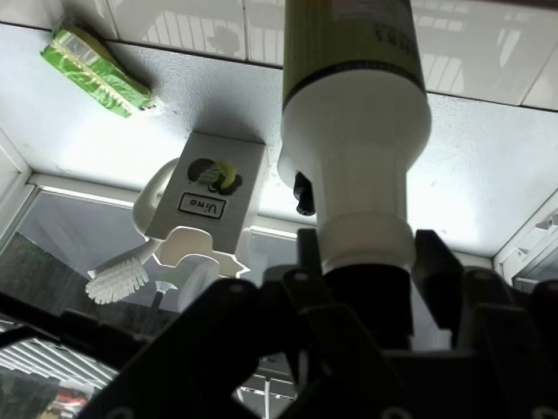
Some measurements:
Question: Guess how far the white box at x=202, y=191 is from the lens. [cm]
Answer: The white box at x=202, y=191 sits about 55 cm away.

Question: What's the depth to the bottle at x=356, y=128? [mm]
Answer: It's roughly 163 mm from the lens.

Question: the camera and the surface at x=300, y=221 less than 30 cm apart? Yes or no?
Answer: no

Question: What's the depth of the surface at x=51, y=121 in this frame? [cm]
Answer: I'd say 66 cm.

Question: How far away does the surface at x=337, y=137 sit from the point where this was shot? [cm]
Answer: Somewhere near 16 cm.

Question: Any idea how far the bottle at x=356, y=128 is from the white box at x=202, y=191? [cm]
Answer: Estimated: 40 cm.

